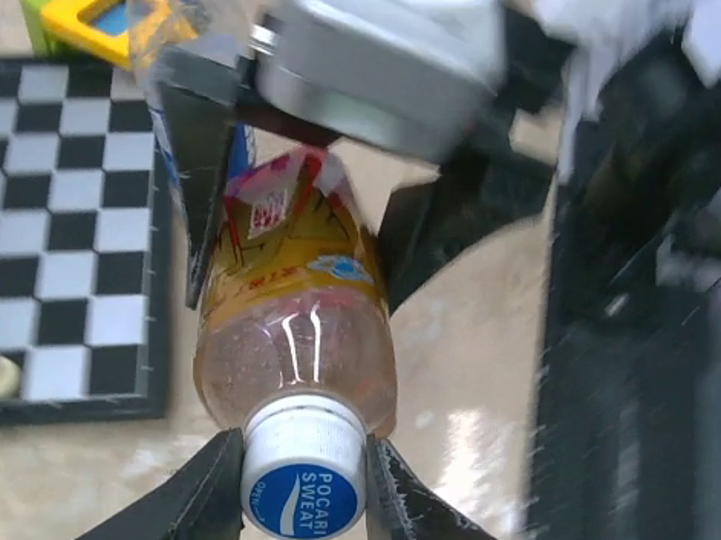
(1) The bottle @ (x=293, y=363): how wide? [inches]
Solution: 2.3
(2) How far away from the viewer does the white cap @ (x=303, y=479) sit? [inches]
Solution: 5.2
